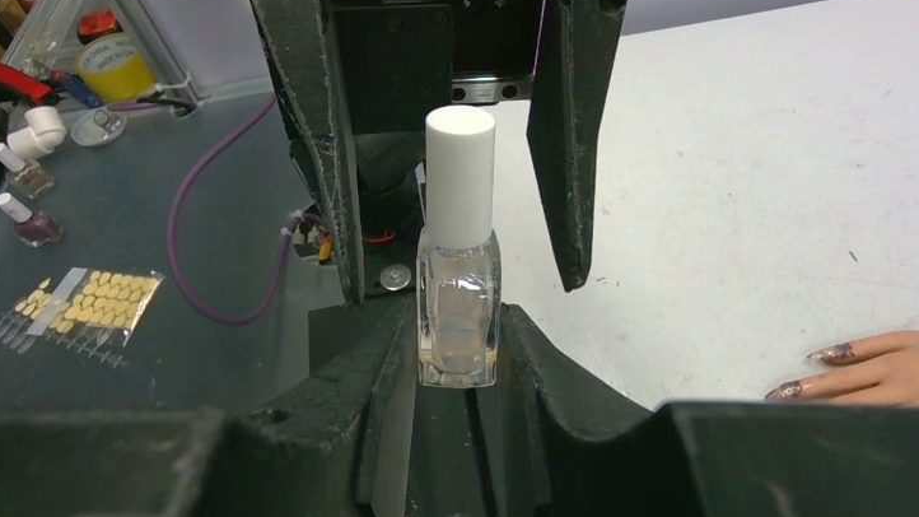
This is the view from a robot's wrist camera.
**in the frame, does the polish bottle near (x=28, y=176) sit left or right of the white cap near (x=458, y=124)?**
left

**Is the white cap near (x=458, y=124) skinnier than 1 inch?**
yep

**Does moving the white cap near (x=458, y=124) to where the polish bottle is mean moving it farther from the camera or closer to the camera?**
farther

